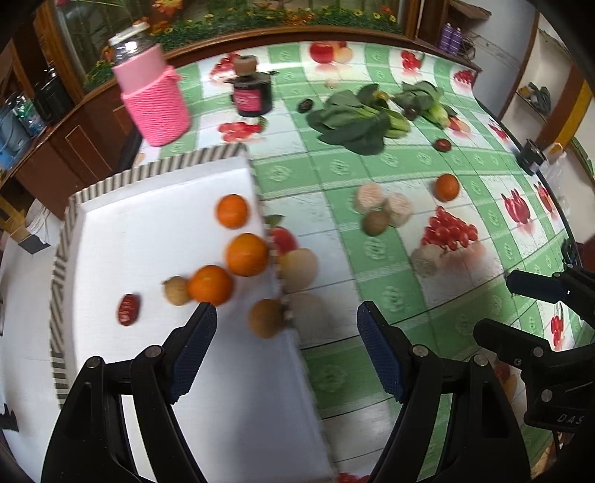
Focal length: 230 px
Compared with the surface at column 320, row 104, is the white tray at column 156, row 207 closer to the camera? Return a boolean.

true

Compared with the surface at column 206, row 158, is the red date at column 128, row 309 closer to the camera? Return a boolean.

true

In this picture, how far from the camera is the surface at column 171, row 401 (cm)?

5.4 cm, roughly.

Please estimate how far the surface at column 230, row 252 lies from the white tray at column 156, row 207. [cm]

Best guess: 11.5 cm.

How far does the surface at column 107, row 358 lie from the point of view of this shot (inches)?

It's about 5.5 in away.

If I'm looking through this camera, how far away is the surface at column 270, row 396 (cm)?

Maybe 14.1 cm.

